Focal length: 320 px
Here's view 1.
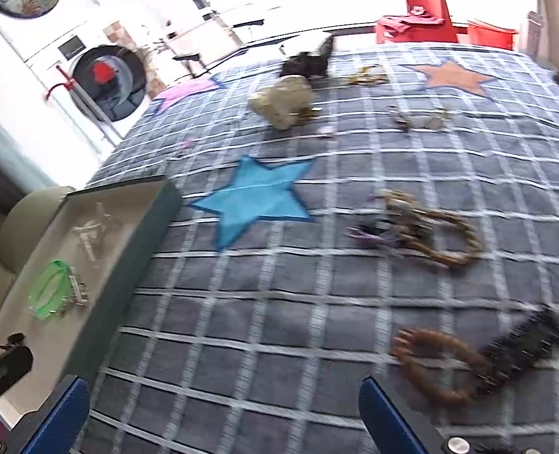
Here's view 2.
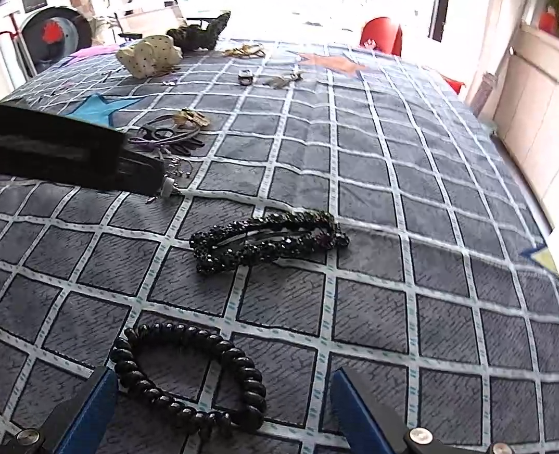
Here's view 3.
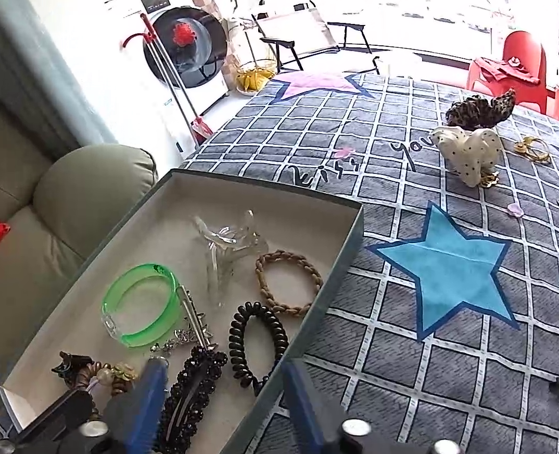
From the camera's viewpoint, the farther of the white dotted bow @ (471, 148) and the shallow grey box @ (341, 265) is the white dotted bow.
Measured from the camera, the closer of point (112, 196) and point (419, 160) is point (419, 160).
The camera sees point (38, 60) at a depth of 0.604m.
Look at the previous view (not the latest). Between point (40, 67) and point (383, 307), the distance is 2.036m.
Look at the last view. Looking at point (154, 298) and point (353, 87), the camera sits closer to point (154, 298).
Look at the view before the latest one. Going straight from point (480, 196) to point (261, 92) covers 0.225m.
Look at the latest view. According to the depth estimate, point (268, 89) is 0.531m from the camera.
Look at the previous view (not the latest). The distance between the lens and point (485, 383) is 0.118m.
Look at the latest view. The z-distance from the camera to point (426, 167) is 0.316m.
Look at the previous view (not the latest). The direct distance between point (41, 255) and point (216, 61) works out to 0.352m.
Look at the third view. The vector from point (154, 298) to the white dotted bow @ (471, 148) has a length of 0.328m.
